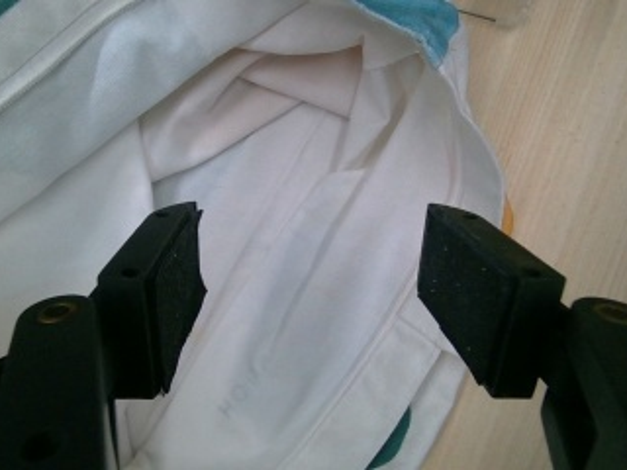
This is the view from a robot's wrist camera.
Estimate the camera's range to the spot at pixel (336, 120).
0.23 m
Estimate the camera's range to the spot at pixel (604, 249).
0.22 m
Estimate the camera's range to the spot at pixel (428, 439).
0.21 m
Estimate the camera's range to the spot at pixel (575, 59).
0.23 m
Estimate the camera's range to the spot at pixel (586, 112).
0.23 m
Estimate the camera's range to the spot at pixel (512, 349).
0.08 m
